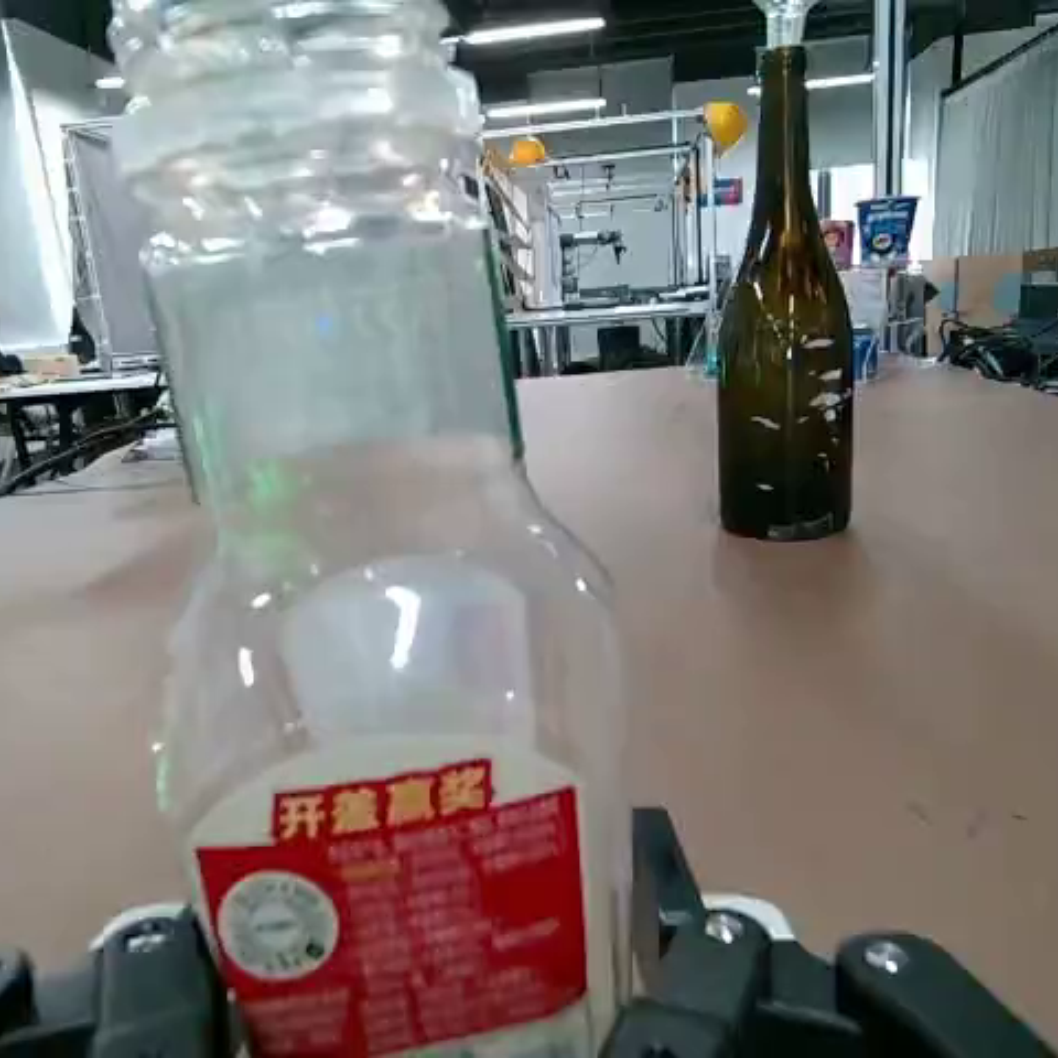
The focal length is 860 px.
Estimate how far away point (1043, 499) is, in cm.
59.4
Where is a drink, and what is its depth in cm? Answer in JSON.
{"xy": [393, 803], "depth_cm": 8.8}
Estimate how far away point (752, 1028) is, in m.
0.084
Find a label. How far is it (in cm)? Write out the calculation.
Pixel: (408, 913)
Endpoints: (216, 941), (580, 882)
Span in the image = √((580 − 216)² + (941 − 882)²) = 369 px
True span ≈ 4.0 cm
Distance = focal length × true span / span in the image = 860 × 4.0 / 369 = 9.3 cm
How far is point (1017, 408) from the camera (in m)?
0.955
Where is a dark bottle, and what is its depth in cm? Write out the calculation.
Pixel: (785, 329)
Endpoints: (785, 47), (785, 538)
Span in the image = 538 − 47 = 491 px
True span ≈ 29.2 cm
Distance = focal length × true span / span in the image = 860 × 29.2 / 491 = 51.1 cm
